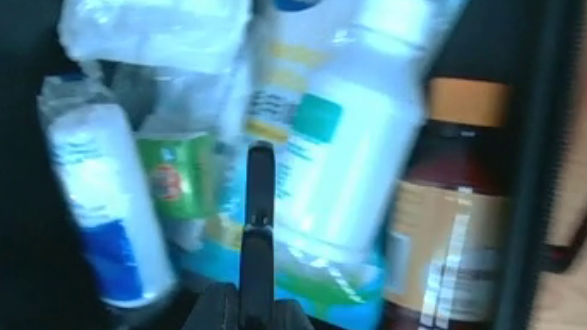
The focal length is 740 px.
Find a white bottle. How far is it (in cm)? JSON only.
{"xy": [360, 113], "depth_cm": 26.0}
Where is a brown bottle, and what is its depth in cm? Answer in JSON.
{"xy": [450, 209], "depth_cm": 26.6}
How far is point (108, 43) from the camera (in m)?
0.32
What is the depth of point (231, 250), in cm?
32.8
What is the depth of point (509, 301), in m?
0.23
